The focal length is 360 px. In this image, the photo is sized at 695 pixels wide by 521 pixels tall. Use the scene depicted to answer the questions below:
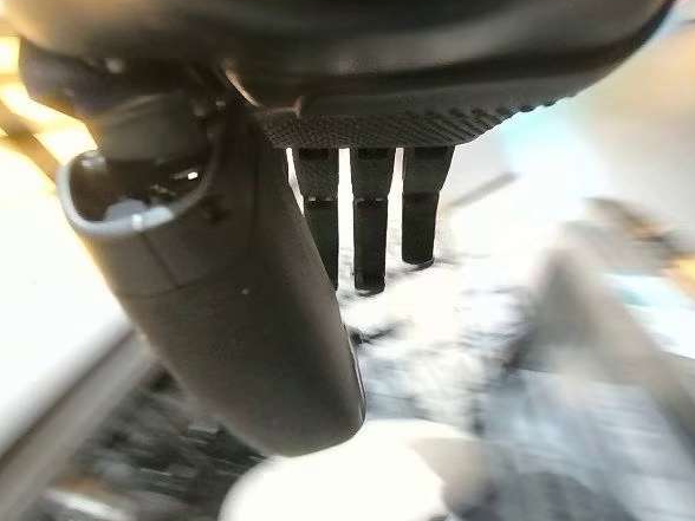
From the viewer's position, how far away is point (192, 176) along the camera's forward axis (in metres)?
0.048

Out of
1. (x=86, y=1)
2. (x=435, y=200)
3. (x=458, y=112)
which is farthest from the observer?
(x=435, y=200)

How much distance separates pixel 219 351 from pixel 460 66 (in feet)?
0.189

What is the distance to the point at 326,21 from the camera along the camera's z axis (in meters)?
0.041

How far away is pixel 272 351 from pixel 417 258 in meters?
0.096

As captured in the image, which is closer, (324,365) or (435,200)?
(324,365)

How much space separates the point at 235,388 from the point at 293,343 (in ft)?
0.050

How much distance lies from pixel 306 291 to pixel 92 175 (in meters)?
0.036

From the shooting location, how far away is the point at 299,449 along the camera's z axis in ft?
0.279

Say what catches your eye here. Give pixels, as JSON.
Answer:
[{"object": "blurred white plate", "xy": [351, 496]}]

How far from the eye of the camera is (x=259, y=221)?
0.054 m

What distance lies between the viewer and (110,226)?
0.048m

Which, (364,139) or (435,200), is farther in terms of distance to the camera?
(435,200)

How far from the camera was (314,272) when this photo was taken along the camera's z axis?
0.067 meters

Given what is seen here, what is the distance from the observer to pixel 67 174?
4.9 cm

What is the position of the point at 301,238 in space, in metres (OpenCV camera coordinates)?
(-0.008, -0.004, 0.063)

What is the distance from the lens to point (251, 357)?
0.213 ft

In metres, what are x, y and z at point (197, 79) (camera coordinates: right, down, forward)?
(-0.018, -0.022, 0.045)
